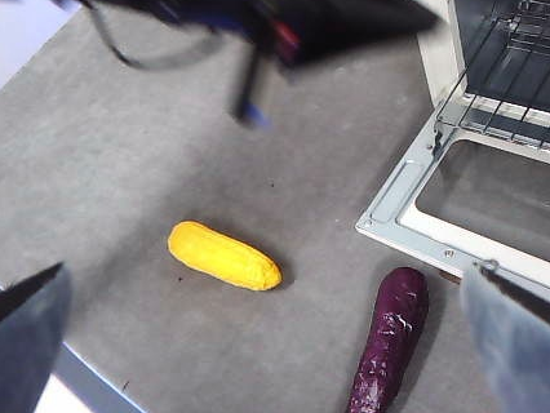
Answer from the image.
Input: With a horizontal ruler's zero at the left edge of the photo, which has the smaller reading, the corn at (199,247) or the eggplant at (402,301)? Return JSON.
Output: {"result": "the corn"}
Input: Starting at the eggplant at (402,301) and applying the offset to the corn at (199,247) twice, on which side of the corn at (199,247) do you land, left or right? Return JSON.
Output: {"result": "left"}
